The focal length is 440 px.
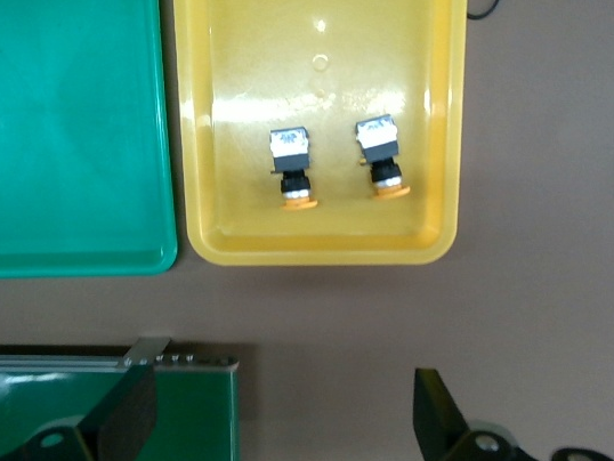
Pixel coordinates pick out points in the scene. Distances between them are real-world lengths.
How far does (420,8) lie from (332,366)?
381 millimetres

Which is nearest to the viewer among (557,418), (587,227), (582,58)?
(582,58)

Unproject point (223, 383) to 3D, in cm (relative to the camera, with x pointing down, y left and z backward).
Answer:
(14.7, 8.0, -42.8)

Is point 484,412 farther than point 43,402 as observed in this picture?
Yes

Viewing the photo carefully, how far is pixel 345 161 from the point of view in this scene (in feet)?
1.471

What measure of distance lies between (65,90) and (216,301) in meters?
0.263

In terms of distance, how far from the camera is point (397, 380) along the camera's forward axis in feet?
1.614

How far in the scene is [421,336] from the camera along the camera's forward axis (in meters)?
0.481

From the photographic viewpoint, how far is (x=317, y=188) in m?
0.455

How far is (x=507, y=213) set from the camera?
1.486 ft

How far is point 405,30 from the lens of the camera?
1.374 feet

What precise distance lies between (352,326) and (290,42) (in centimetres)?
30.0

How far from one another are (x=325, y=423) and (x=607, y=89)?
46.2cm

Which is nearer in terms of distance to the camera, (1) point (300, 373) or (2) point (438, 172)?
(2) point (438, 172)

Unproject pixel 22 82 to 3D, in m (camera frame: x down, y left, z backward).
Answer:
(-0.148, 0.285, -0.441)

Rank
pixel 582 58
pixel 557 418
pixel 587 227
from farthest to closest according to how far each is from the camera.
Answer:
pixel 557 418, pixel 587 227, pixel 582 58

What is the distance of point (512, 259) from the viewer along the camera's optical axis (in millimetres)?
462

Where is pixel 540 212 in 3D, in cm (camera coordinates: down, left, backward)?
(-1.8, -24.3, -45.2)

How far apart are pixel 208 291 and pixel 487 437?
40.2 centimetres

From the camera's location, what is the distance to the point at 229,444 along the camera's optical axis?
44.3cm

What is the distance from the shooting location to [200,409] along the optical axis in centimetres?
43.3

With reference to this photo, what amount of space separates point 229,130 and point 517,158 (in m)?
0.294

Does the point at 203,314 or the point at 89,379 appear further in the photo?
the point at 203,314
